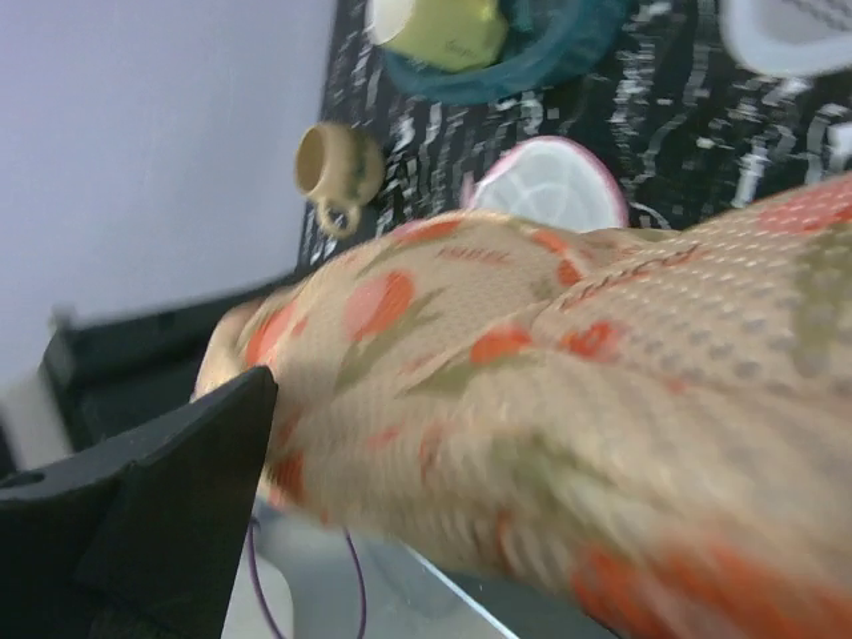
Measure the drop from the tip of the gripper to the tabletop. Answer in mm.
I'd estimate 270 mm.
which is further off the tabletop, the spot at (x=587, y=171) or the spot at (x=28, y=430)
It's the spot at (x=28, y=430).
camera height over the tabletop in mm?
It's 366 mm up.
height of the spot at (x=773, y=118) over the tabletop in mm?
Its height is 0 mm.
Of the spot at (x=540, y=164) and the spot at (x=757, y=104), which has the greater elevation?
The spot at (x=540, y=164) is higher.
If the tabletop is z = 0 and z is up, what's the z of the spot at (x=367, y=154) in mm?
It's 38 mm up.
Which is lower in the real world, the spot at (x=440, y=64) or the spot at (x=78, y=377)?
The spot at (x=440, y=64) is lower.
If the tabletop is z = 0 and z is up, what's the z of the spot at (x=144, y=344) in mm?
Its height is 317 mm.
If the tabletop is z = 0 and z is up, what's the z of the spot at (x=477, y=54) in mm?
Its height is 30 mm.
